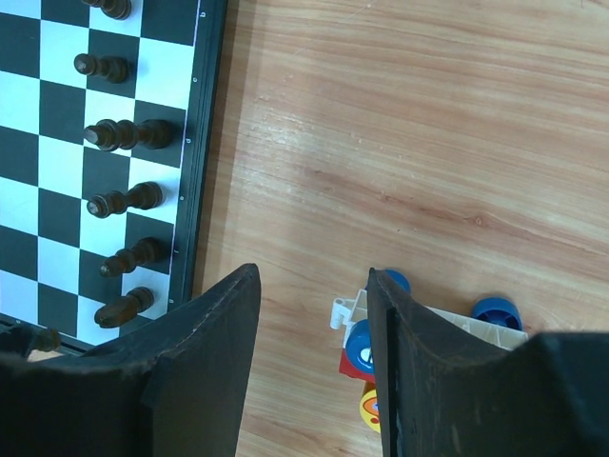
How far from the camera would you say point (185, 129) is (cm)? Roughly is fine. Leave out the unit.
25
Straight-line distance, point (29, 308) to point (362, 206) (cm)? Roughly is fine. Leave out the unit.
26
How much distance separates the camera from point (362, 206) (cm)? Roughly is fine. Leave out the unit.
25
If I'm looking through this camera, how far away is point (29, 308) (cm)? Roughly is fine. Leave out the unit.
32
